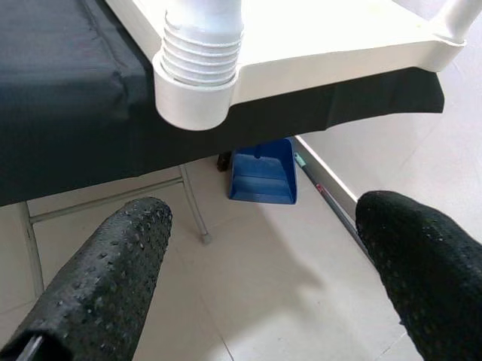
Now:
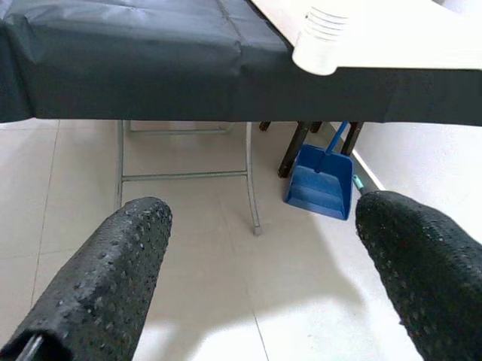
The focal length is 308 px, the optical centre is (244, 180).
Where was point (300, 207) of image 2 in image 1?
[247, 201]
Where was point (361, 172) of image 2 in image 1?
[301, 149]
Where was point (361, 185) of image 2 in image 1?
[304, 163]
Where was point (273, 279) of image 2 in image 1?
[232, 288]
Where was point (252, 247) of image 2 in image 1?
[204, 259]
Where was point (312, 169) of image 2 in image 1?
[252, 155]
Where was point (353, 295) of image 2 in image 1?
[315, 283]
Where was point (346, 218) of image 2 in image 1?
[294, 201]
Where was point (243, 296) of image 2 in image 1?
[204, 316]
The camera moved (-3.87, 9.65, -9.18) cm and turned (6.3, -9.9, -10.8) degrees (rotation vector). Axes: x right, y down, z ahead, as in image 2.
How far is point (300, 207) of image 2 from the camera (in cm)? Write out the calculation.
Same point in image 1: (247, 201)
Lens distortion: small
Corrected for the turn = (247, 201) rotated by (-6.3, 9.9, 10.8) degrees = (294, 241)
Parallax in y = 241 − 207 = 34 px
Pixels from centre = 241 − 180 = 61 px
Depth = (focal length × move down − pixels from centre × move ahead) ÷ parallax = (308 × 9.65 − 61 × (-9.18)) ÷ 34 = (2972.2 − (-559.98)) ÷ 34 = 3532.18 ÷ 34 = 103.9 cm
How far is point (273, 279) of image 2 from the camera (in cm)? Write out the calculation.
Same point in image 1: (232, 288)
Lens distortion: small
Corrected for the turn = (232, 288) rotated by (-6.3, 9.9, 10.8) degrees = (261, 329)
Parallax in y = 329 − 279 = 50 px
Pixels from centre = 329 − 180 = 149 px
Depth = (focal length × move down − pixels from centre × move ahead) ÷ parallax = (308 × 9.65 − 149 × (-9.18)) ÷ 50 = (2972.2 − (-1367.82)) ÷ 50 = 4340.02 ÷ 50 = 86.8 cm
